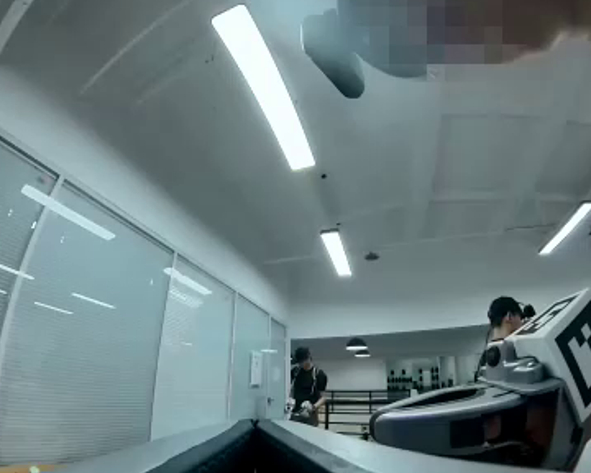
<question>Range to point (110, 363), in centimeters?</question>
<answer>122.8 centimeters</answer>
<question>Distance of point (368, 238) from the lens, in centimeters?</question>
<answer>446.7 centimeters</answer>
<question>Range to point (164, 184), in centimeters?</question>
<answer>231.7 centimeters</answer>
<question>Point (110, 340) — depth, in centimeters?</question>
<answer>129.5 centimeters</answer>
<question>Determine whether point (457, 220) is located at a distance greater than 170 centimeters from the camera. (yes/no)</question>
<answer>yes</answer>
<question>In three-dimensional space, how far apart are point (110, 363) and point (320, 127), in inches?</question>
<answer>120.4 inches</answer>
